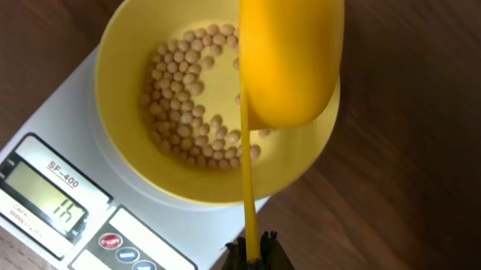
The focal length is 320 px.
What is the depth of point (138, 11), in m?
0.15
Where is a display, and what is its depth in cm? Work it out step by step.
Pixel: (24, 179)
Endpoints: (12, 172), (75, 224)
Size in the image = sqrt((75 - 12)^2 + (224 - 172)^2) = 82 px
Real size: about 5.1 cm
Distance from the camera = focal length * real size / size in the image = 320 * 5.1 / 82 = 19.9 cm
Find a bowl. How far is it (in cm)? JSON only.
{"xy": [172, 6], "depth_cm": 16.5}
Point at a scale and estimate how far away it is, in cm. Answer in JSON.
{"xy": [135, 242], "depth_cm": 20.7}
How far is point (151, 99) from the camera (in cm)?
18.5
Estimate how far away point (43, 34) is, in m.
0.22
